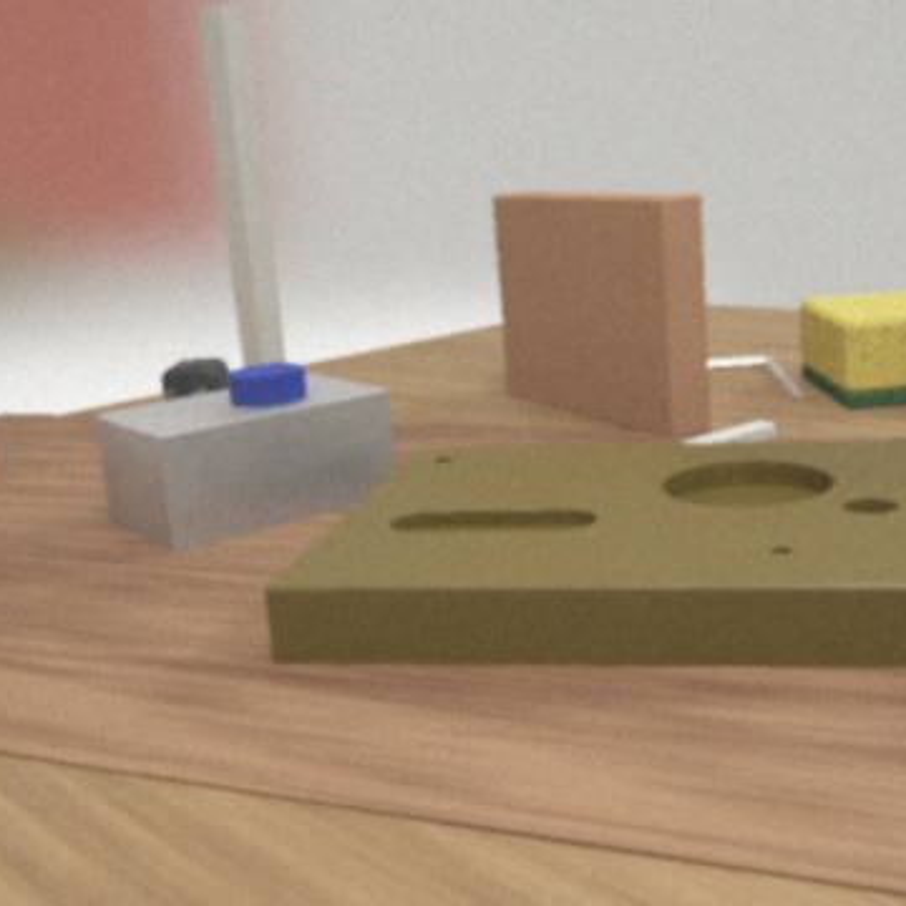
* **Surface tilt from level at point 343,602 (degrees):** 89
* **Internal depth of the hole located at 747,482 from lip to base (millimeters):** 7
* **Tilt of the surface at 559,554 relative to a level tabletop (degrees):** 0
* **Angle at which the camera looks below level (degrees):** 14
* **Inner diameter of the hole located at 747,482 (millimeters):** 44
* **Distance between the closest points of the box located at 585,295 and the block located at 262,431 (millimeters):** 103
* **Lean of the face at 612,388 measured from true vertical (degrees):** 0
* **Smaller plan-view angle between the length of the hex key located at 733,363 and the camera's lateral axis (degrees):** 86
